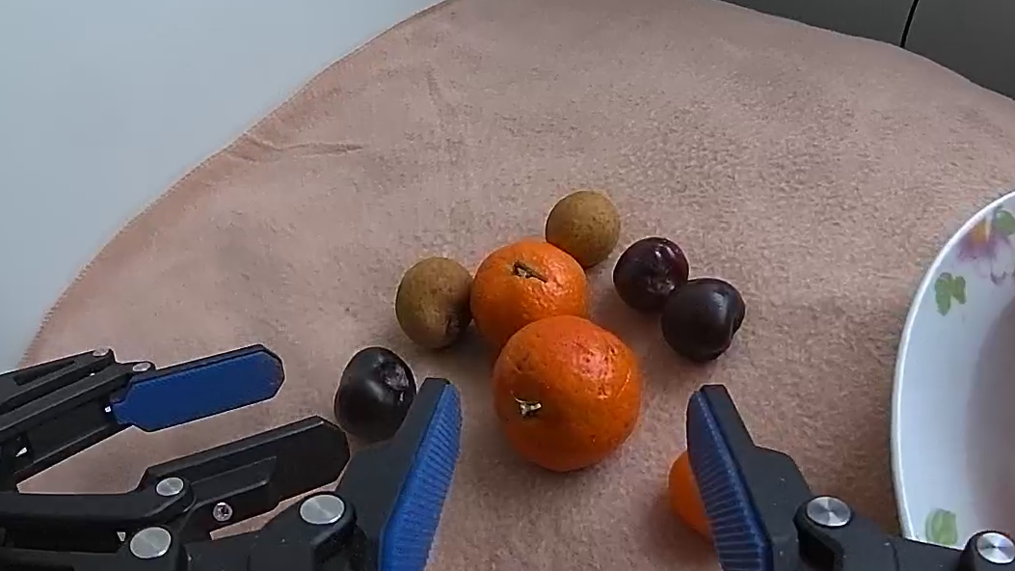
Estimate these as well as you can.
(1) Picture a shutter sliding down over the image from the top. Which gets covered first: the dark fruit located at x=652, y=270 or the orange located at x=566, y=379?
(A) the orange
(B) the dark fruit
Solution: B
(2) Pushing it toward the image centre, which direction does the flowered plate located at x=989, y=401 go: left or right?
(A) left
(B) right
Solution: A
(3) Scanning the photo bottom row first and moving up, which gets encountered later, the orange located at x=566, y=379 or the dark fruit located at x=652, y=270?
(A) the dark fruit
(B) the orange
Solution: A
